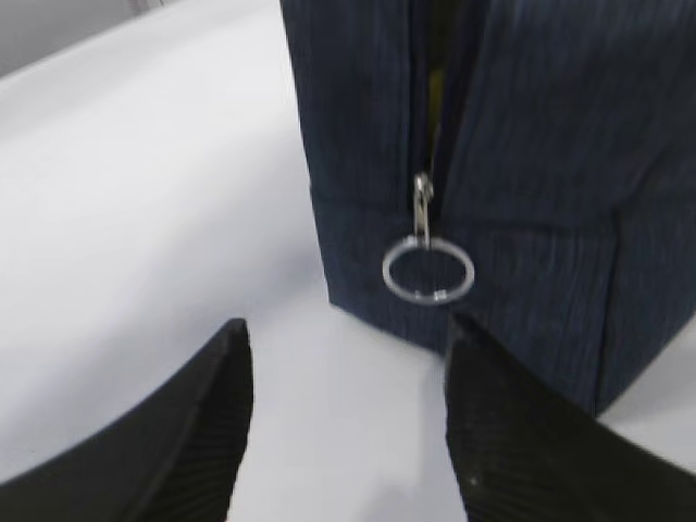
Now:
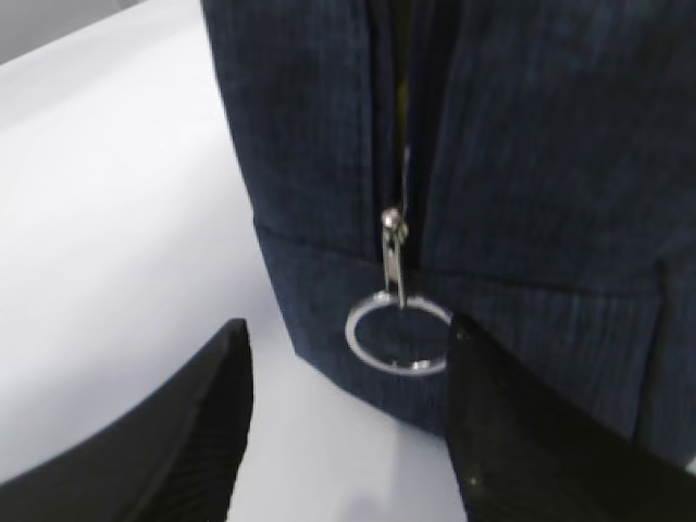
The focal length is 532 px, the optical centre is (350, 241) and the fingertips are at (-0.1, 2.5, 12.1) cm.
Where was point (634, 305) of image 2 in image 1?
[597, 243]
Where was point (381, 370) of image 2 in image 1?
[407, 300]
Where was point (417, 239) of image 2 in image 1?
[440, 197]
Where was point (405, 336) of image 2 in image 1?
[426, 272]
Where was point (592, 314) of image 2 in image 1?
[566, 250]
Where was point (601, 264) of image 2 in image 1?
[572, 210]
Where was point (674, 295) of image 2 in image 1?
[626, 235]
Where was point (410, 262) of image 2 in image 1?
[434, 214]
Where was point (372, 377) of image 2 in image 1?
[397, 312]
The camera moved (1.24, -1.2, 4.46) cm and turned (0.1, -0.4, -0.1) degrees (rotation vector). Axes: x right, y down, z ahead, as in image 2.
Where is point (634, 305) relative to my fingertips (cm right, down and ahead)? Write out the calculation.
Same point in image 1: (597, 243)
Lens distortion: small
Without the rotation = (597, 243) rotated by (-0.1, 0.4, 0.1) degrees = (602, 244)
Parallax in y = 244 - 305 = -61 px
Pixels from centre = 244 - 241 = 3 px
Depth = (focal length × move down - pixels from centre × move ahead) / parallax = (532 × (-1.2) - 3 × 4.46) / (-61) = (-638.4 - 13.38) / (-61) = -651.78 / (-61) = 10.7 cm
Right of the camera = (x - centre x) × depth / focal length = (634 - 350) × 10.7 / 532 = 5.7 cm
Down from the camera = (y - centre y) × depth / focal length = (305 - 241) × 10.7 / 532 = 1.3 cm
From the fingertips = (right, down, depth) - fingertips = (5.7, 1.3, 10.7) - (-0.1, 2.5, 12.1) = (5.8, -1.2, -1.4) cm
Is that point where the fingertips would close? no
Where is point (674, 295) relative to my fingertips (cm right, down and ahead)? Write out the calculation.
Same point in image 1: (626, 235)
Lens distortion: small
Without the rotation = (626, 235) rotated by (-0.1, 0.4, 0.1) degrees = (631, 236)
Parallax in y = 236 - 295 = -59 px
Pixels from centre = 236 - 241 = -5 px
Depth = (focal length × move down - pixels from centre × move ahead) / parallax = (532 × (-1.2) - (-5) × 4.46) / (-59) = (-638.4 - (-22.3)) / (-59) = -616.1 / (-59) = 10.4 cm
Right of the camera = (x - centre x) × depth / focal length = (674 - 350) × 10.4 / 532 = 6.3 cm
Down from the camera = (y - centre y) × depth / focal length = (295 - 241) × 10.4 / 532 = 1.1 cm
From the fingertips = (right, down, depth) - fingertips = (6.3, 1.1, 10.4) - (-0.1, 2.5, 12.1) = (6.4, -1.4, -1.7) cm
Is that point where the fingertips would close? no
